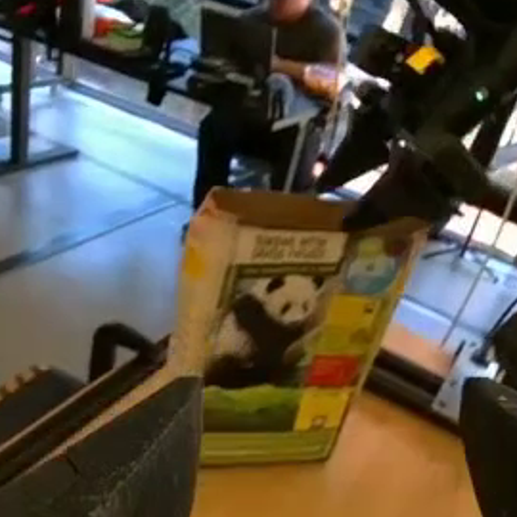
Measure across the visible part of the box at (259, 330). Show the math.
Actual size ≈ 18.3 cm
Edge pixels: (179, 318), (378, 348)
Size in pixels = sqrt((378 - 179)^2 + (348 - 318)^2) = 201 px
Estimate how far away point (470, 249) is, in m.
3.40
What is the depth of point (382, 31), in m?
0.44
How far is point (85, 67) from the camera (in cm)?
431.6
